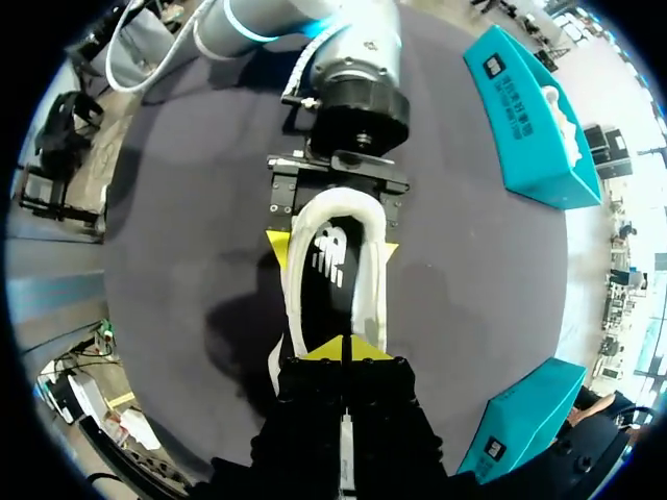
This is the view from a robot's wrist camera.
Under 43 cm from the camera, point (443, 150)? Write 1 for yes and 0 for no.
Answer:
1
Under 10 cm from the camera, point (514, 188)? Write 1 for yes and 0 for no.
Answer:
0
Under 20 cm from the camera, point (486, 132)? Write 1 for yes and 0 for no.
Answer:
0
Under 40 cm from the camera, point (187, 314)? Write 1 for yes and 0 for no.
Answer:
1
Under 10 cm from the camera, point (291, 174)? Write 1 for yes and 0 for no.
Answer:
0
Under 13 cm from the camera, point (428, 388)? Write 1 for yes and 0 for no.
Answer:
0
